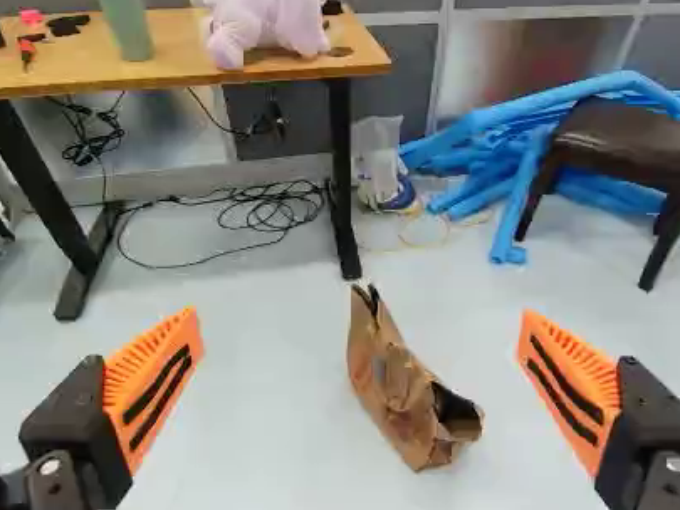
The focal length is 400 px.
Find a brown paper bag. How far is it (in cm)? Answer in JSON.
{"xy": [408, 390], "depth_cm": 82.9}
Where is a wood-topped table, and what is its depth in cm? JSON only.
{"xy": [168, 64], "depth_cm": 87.7}
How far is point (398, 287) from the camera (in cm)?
134.2
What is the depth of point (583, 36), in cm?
167.3
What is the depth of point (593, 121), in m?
1.297
